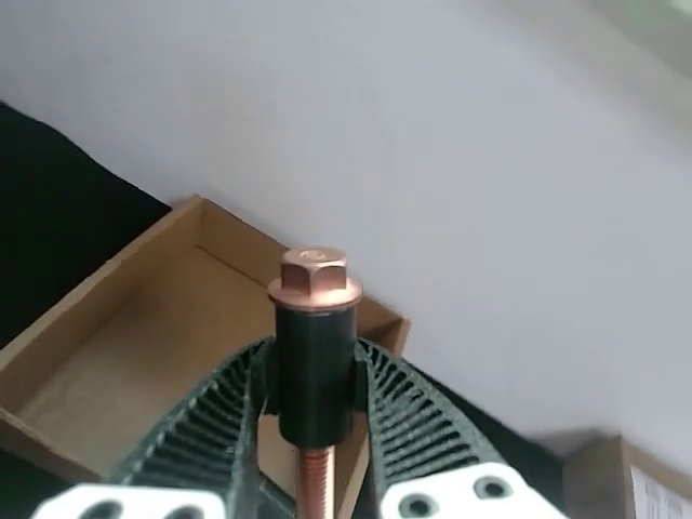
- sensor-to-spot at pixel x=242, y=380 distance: 11.0 centimeters
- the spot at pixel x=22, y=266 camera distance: 27.7 centimeters
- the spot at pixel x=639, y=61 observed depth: 20.6 centimeters
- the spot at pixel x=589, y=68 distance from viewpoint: 21.5 centimeters
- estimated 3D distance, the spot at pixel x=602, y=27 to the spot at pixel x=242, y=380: 20.2 centimeters
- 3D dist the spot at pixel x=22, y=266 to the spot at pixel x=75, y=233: 3.7 centimeters
